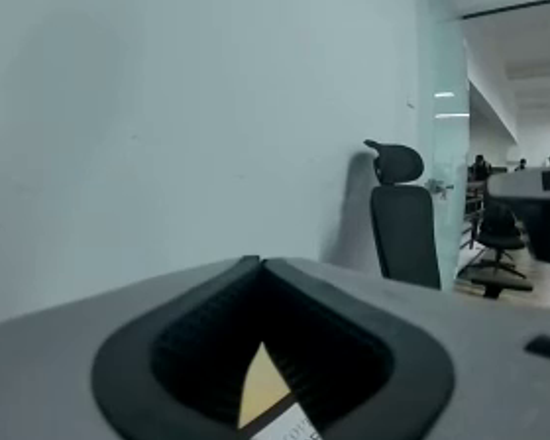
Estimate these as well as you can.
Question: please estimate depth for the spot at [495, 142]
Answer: 5407 millimetres

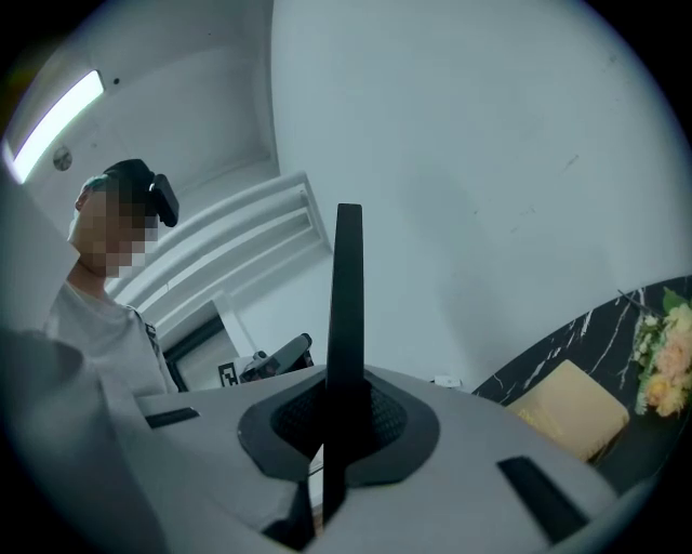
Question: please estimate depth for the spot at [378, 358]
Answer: 1216 millimetres

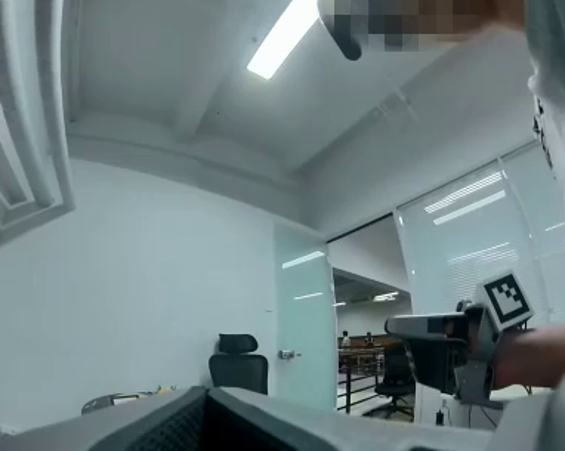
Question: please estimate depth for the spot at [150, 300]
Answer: 1347 millimetres

